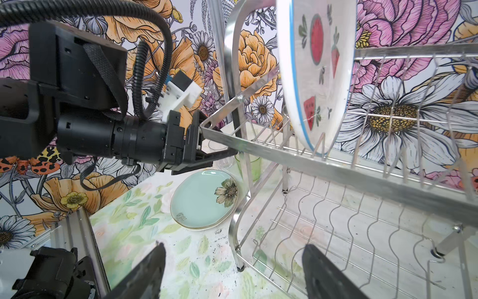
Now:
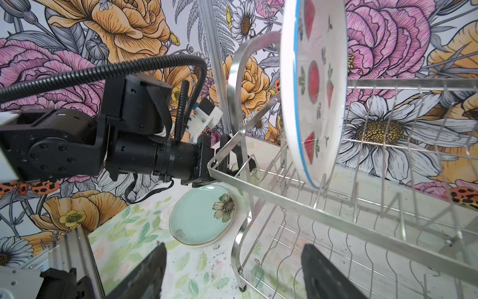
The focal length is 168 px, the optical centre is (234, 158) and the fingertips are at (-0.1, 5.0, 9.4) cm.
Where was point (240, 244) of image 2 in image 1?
[237, 222]
